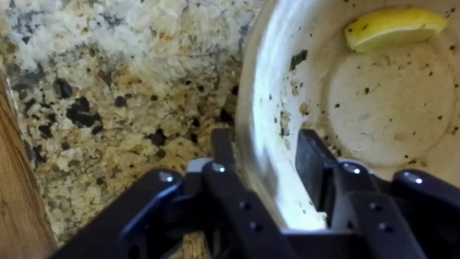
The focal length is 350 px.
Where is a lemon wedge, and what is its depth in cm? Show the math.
Position in the image: (395, 28)
Opposite edges: (346, 38), (440, 15)
Span in pixels = sqrt((440 - 346)^2 + (38 - 15)^2) = 97 px
Real span ≈ 5.6 cm
Depth = focal length * real span / span in pixels = 350 * 5.6 / 97 = 20.2 cm
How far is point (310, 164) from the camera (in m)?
0.156
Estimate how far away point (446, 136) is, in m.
0.228
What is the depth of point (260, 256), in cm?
7.6
